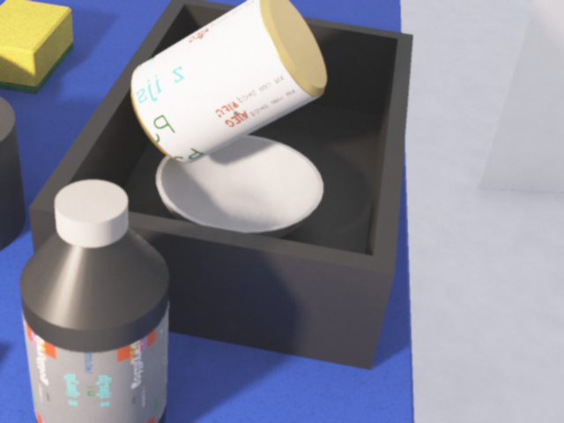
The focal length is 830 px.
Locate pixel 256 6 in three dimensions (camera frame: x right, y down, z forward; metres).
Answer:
(-0.016, -0.124, 0.499)

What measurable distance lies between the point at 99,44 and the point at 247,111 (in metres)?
0.304

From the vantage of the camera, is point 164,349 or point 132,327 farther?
point 164,349

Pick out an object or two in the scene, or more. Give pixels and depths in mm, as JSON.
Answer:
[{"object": "bottle", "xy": [96, 315], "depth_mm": 350}, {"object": "bowl", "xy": [243, 188], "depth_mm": 598}, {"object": "can", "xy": [228, 79], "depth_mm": 503}]

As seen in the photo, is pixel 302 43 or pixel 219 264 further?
pixel 302 43

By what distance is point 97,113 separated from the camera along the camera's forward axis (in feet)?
1.741

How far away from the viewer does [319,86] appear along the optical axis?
51.9 cm

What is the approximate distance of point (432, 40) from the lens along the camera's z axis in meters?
2.636

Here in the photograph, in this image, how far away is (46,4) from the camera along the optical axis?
0.728 meters

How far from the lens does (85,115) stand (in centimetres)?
66.7

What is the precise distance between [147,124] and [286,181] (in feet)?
0.376

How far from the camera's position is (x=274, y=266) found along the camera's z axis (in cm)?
44.5

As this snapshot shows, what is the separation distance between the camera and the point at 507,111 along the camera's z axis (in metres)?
1.864

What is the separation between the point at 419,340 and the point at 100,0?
97.4 centimetres

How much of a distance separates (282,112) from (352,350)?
0.513ft

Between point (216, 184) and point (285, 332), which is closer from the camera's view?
point (285, 332)

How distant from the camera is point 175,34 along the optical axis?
0.664 m

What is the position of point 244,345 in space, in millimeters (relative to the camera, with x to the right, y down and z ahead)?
(-22, 78, 485)
